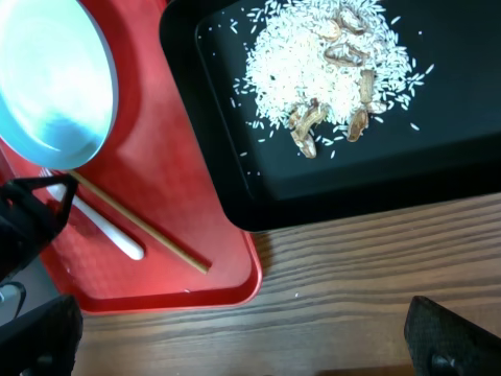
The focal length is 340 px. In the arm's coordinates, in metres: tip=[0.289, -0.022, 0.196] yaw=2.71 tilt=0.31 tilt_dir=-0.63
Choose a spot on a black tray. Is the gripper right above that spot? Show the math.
Black tray: pixel (495, 142)
Where the gripper would land: (320, 144)
Error right in the picture ≈ 0.120 m
Error up in the picture ≈ 0.011 m
Picture right, in the arm's axes = (cos(yaw), sin(yaw)) = (cos(2.71), sin(2.71)) = (-0.908, 0.418)
Picture up, in the arm's axes = (-sin(yaw), cos(yaw)) = (-0.418, -0.908)
Move = error right · picture right + error up · picture up = 0.120 · (-0.908, 0.418) + 0.011 · (-0.418, -0.908) = (-0.114, 0.040) m
Goal = tip + move = (0.289, -0.022) + (-0.114, 0.040) = (0.175, 0.018) m
Distance to move = √((-0.114)² + 0.040²) = 0.121 m
Lined up (within 0.02 m)? 0.121 ≥ 0.02, so no
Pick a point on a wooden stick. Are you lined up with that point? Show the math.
Wooden stick: pixel (136, 219)
Where the gripper would land: (320, 144)
Error right in the picture ≈ -0.191 m
Error up in the picture ≈ -0.100 m
Picture right, in the arm's axes = (cos(yaw), sin(yaw)) = (cos(2.71), sin(2.71)) = (-0.908, 0.418)
Picture up, in the arm's axes = (-sin(yaw), cos(yaw)) = (-0.418, -0.908)
Move = error right · picture right + error up · picture up = -0.191 · (-0.908, 0.418) + (-0.100) · (-0.418, -0.908) = (0.215, 0.011) m
Goal = tip + move = (0.289, -0.022) + (0.215, 0.011) = (0.504, -0.011) m
Distance to move = √(0.215² + 0.011²) = 0.215 m
Lined up (within 0.02 m)? 0.215 ≥ 0.02, so no
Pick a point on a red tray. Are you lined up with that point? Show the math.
Red tray: pixel (147, 168)
Where the gripper would land: (320, 144)
Error right in the picture ≈ -0.170 m
Error up in the picture ≈ -0.040 m
Picture right, in the arm's axes = (cos(yaw), sin(yaw)) = (cos(2.71), sin(2.71)) = (-0.908, 0.418)
Picture up, in the arm's axes = (-sin(yaw), cos(yaw)) = (-0.418, -0.908)
Move = error right · picture right + error up · picture up = -0.170 · (-0.908, 0.418) + (-0.040) · (-0.418, -0.908) = (0.171, -0.035) m
Goal = tip + move = (0.289, -0.022) + (0.171, -0.035) = (0.460, -0.057) m
Distance to move = √(0.171² + (-0.035)²) = 0.175 m
Lined up (within 0.02 m)? 0.175 ≥ 0.02, so no
